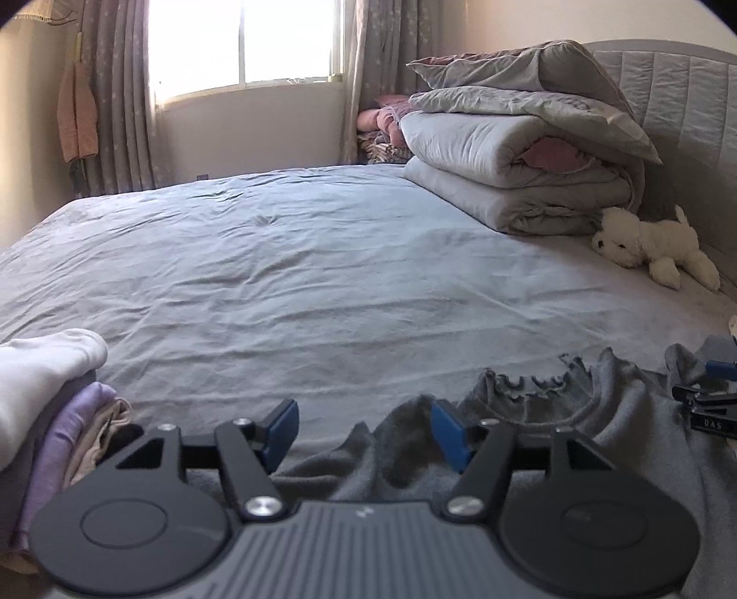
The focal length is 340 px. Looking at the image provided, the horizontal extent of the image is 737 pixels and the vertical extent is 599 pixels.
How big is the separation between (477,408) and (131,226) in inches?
33.30

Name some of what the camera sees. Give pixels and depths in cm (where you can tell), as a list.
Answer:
- white plush dog (654, 249): 44.8 cm
- bed sheet (323, 277): 43.3 cm
- window (244, 46)

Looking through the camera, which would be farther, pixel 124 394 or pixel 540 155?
pixel 540 155

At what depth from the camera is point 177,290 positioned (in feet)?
1.321

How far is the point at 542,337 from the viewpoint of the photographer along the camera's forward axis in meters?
0.328

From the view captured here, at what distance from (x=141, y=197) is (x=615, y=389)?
138.1cm

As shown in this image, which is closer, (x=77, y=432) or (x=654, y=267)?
(x=77, y=432)

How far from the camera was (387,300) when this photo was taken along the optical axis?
0.384 m

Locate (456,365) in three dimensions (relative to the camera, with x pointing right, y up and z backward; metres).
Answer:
(0.082, -0.036, -0.297)

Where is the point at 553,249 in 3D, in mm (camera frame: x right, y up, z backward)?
(339, 135, -541)

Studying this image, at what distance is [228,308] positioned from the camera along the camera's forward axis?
370 mm

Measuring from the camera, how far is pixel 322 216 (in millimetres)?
662

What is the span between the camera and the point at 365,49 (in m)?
1.580

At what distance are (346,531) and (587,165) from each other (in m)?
0.772

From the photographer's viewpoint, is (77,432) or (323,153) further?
(323,153)

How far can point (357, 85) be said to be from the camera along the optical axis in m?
1.718

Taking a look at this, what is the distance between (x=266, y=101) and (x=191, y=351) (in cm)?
211.9

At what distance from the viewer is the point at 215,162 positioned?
6.246 ft
